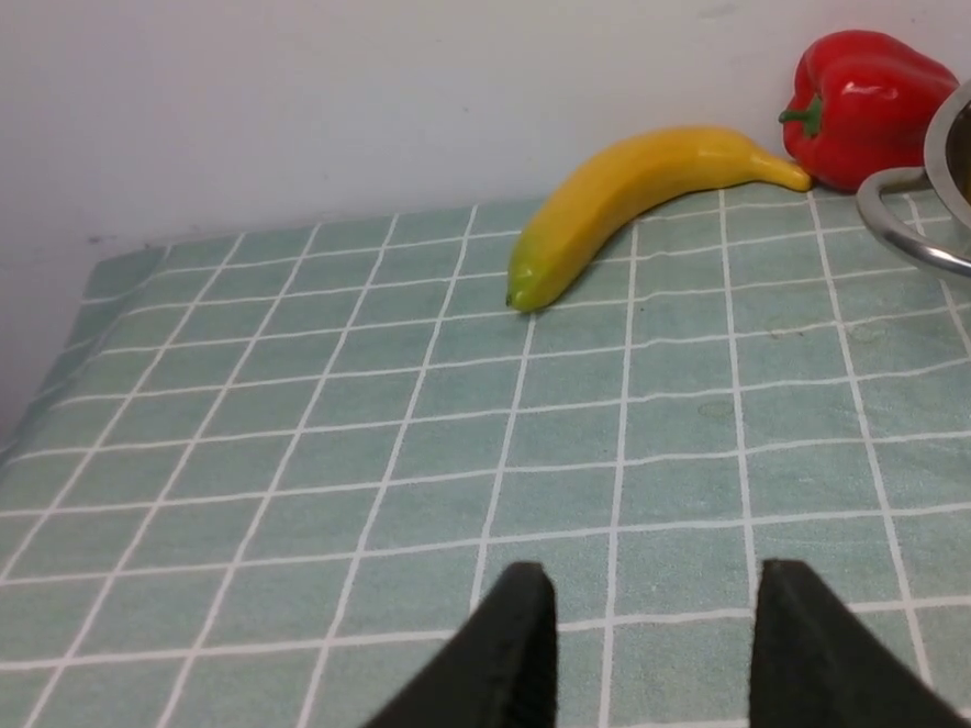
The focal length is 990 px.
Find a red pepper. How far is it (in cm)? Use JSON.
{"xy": [874, 88], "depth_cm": 47.2}
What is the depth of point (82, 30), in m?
0.521
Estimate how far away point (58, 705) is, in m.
0.318
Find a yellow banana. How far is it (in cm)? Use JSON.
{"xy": [669, 163], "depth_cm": 51.7}
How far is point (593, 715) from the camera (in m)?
0.289
